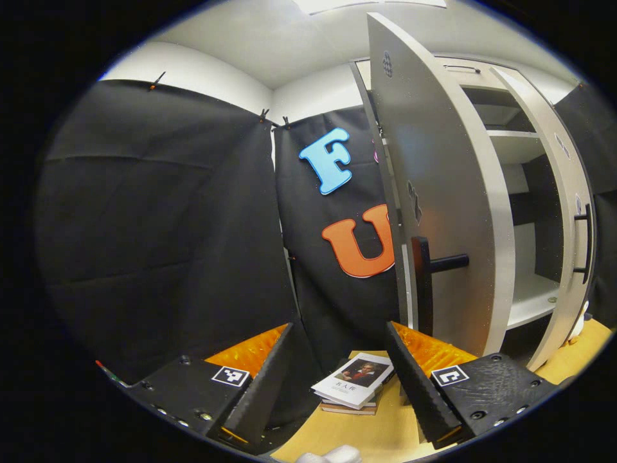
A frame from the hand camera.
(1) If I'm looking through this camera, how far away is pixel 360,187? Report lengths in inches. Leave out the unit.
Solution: 32.9
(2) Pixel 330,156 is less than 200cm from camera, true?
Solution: Yes.
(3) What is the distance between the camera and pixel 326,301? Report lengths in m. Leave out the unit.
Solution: 0.893
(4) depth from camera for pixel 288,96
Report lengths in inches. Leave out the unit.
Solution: 52.9
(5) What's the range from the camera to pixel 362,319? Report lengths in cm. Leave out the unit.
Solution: 81.6
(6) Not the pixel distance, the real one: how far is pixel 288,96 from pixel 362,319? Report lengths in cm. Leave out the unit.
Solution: 184.3
